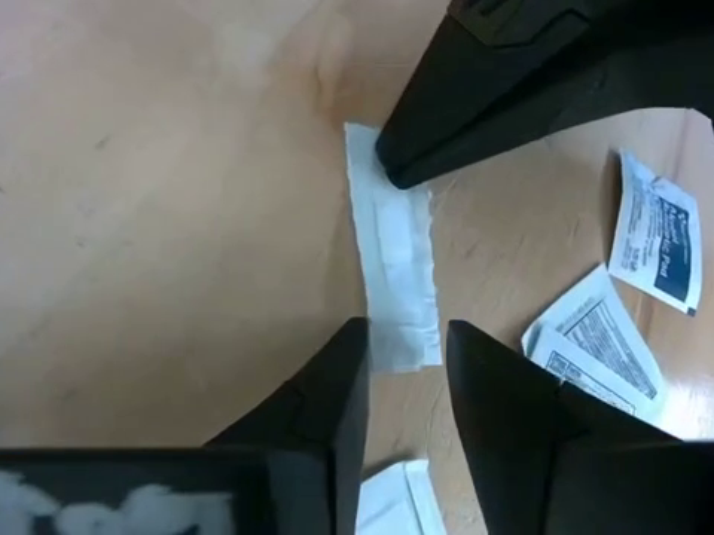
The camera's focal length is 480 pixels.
How far does point <198, 397> lie from the point of view of this shot? Tell me briefly.
Answer: About 8.8cm from the camera.
Depth reading at point <219, 153>? Answer in a sentence.
Answer: The camera is 9.8cm from point <219, 153>.
Check: point <583, 274> nearer than 30cm to camera?
Answer: yes
How far into the scene is point <530, 220>, counting from the camera? Answer in a sentence.
Answer: It's roughly 13.7cm from the lens.
